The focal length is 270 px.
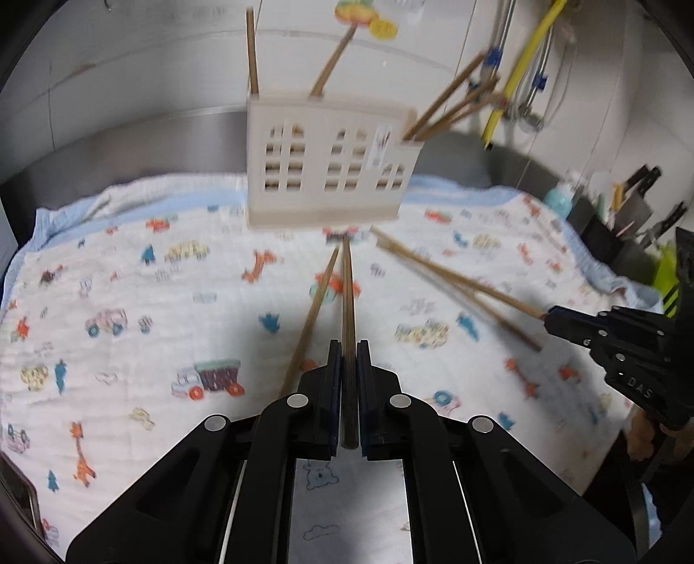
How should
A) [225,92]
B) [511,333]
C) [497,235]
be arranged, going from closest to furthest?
1. [511,333]
2. [225,92]
3. [497,235]

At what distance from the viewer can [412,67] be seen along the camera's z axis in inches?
12.32

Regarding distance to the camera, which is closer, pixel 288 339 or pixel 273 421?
pixel 273 421

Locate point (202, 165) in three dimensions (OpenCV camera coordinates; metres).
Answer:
(-0.198, -0.155, 0.296)

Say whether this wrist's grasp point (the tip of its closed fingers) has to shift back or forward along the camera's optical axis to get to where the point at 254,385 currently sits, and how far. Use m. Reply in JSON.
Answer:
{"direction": "forward", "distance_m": 0.032}

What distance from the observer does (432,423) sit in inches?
2.66

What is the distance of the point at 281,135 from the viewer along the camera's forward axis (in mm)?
209

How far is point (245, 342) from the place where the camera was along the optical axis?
18.4 centimetres

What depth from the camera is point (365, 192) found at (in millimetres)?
289

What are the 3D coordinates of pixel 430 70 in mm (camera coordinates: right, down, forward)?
(132, -344, 322)

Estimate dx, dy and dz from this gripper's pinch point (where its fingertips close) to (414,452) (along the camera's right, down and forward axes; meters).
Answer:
(0.017, 0.011, -0.072)

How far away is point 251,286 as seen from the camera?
222mm

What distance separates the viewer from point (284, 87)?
28.8 cm

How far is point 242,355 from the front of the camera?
17.6 cm

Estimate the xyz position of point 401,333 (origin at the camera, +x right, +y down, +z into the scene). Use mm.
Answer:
(43, 44, 217)

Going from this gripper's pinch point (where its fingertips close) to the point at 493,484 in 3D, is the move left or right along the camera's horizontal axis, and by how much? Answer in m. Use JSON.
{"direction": "right", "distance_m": 0.034}

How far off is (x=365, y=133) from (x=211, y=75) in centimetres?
22.9

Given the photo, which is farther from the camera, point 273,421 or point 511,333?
point 511,333

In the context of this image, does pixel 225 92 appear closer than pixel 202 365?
No

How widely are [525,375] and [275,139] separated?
0.32 metres

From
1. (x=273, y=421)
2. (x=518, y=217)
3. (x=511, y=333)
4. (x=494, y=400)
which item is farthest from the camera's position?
(x=518, y=217)

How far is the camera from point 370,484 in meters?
0.13

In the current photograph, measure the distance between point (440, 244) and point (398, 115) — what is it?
0.548 feet

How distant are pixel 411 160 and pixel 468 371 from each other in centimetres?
23.2

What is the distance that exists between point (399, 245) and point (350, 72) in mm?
266

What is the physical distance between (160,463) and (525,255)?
46.2 centimetres

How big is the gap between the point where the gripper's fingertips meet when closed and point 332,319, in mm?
86
